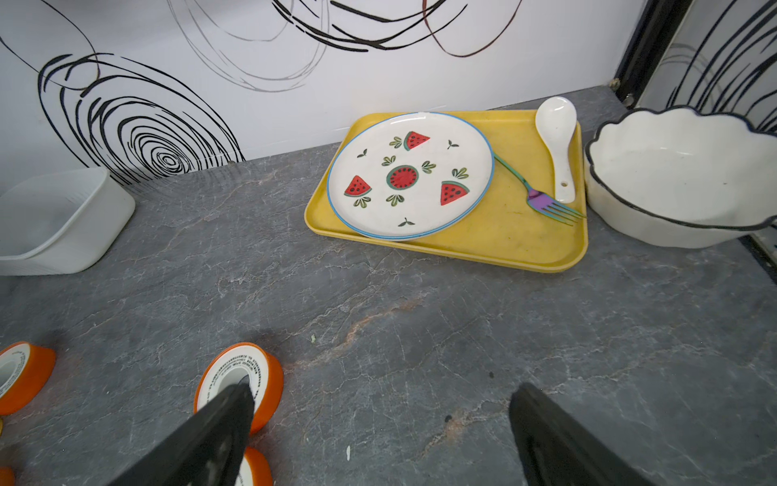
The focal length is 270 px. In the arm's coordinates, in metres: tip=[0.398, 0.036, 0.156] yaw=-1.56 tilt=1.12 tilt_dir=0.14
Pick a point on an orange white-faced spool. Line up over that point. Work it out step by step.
Orange white-faced spool: at (244, 363)
Going straight down, the gripper lands at: (428, 433)
Error right in the image ~ -0.160 m
Error up in the image ~ 0.049 m
Image right, in the arm's axes = (cos(yaw), sin(yaw)) = (cos(-1.56), sin(-1.56)) = (0.011, -1.000)
Image up, in the arm's axes = (-sin(yaw), cos(yaw)) = (1.000, 0.011)
Move = error right * image right + error up * image up = -0.160 * (0.011, -1.000) + 0.049 * (1.000, 0.011) = (0.047, 0.161) m
New position = tip + move = (0.398, 0.036) + (0.047, 0.161) = (0.445, 0.197) m
Distance to move = sqrt(0.047**2 + 0.161**2) = 0.168 m
Lined up already (within 0.02 m)? 0.168 >= 0.02, so no
